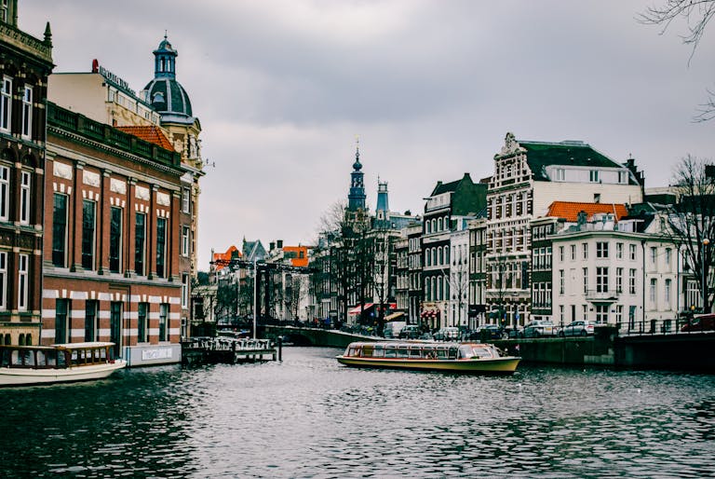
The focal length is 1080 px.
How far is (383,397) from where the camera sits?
52.5 m

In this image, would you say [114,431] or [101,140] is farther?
[101,140]

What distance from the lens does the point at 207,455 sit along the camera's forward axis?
30.6 metres

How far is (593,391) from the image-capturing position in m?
55.8

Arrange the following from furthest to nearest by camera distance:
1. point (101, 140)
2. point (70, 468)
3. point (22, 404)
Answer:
point (101, 140), point (22, 404), point (70, 468)

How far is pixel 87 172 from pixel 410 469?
41.5 meters

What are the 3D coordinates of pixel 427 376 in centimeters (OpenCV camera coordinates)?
(458, 895, 7056)

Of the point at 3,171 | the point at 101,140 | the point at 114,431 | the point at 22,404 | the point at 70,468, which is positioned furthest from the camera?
the point at 101,140

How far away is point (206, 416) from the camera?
41688mm

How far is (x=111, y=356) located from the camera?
6038 centimetres

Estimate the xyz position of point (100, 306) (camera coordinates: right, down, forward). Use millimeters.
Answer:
(-15741, 4071, 66188)

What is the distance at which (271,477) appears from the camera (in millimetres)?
26781

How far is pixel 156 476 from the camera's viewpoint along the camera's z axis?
87.6 ft

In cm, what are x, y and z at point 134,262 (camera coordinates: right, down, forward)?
(-1469, 150, 7131)

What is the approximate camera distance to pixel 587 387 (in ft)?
194

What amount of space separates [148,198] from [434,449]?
45.5m

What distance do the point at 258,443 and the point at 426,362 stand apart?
44237mm

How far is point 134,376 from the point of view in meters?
62.1

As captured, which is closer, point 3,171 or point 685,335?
point 3,171

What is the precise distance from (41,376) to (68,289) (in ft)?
34.9

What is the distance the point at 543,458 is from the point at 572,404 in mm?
17767

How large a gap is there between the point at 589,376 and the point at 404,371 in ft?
48.4

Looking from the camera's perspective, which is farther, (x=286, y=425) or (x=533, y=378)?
(x=533, y=378)
